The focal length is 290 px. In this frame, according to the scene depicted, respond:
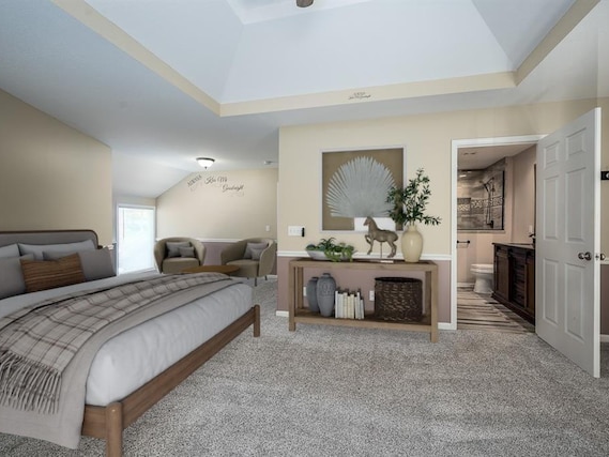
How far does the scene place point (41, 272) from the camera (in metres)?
2.57

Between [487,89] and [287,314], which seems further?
[287,314]

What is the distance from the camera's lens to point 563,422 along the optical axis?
1.62 m

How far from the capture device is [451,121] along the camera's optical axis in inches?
122

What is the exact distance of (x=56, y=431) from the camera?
132 cm

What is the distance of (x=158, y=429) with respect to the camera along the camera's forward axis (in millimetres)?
1654

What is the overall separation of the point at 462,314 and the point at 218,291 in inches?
120

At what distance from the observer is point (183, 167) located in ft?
20.6

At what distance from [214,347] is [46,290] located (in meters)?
1.57

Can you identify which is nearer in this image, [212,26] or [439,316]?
[212,26]

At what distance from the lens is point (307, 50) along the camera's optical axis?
272 centimetres

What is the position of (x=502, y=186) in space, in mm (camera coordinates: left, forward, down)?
(-3359, 4785, -706)

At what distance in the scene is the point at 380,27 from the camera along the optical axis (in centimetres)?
247

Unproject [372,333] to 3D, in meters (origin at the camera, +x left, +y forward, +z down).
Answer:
(-0.73, 3.05, 1.11)

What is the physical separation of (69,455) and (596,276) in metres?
3.45

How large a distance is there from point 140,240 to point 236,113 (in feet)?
16.1

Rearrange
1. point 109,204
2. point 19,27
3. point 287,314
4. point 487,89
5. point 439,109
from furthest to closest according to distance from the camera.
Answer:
point 109,204
point 287,314
point 439,109
point 487,89
point 19,27

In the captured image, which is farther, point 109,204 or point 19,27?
point 109,204

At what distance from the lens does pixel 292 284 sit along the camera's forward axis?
10.3ft

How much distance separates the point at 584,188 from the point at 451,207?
1.10 meters

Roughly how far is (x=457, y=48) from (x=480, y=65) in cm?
28

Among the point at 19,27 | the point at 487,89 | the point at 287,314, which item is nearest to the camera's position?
the point at 19,27

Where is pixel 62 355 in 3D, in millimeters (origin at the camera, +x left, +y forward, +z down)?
(1105, 1378, 584)
